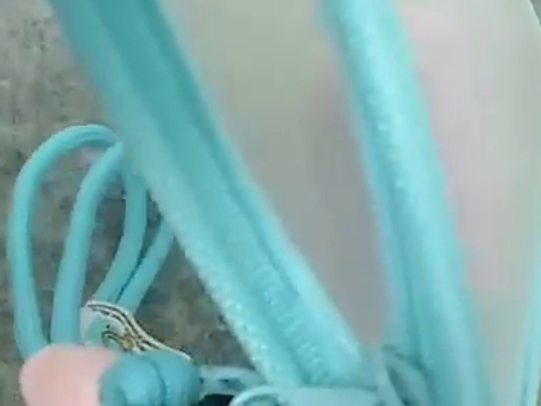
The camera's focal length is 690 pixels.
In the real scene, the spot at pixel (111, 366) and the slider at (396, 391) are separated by 4.0 centimeters, point to point.
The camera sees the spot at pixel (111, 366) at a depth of 9.9 centimeters.
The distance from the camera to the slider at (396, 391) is 9.0 centimeters.
